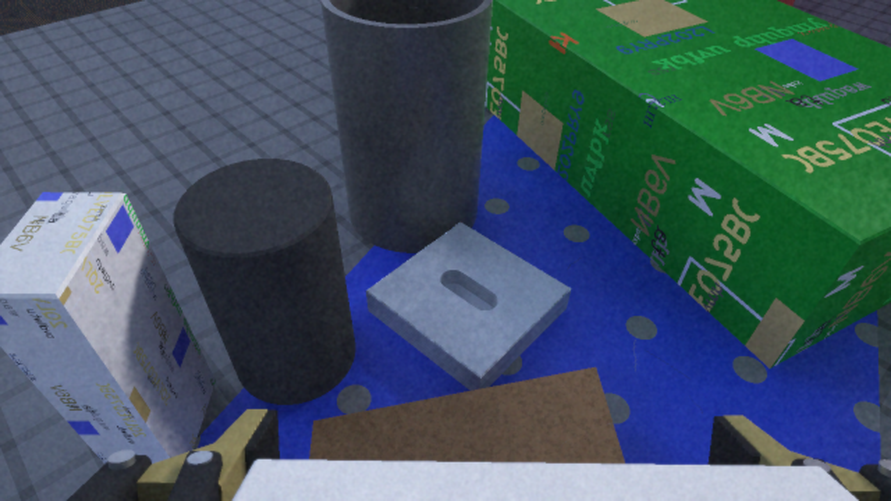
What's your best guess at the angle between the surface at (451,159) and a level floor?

90°

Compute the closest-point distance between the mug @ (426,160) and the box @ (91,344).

9.5 centimeters

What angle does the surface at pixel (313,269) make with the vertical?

0°

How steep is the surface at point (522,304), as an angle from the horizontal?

0°

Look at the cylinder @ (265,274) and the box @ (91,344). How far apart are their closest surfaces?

0.8 centimeters

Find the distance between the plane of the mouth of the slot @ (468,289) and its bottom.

0.9 centimeters

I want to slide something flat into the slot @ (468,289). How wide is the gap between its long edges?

1.1 centimeters

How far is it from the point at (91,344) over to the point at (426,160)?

14.0 centimeters

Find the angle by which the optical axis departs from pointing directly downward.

46°

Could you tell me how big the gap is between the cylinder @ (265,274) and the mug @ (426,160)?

4.5 centimeters

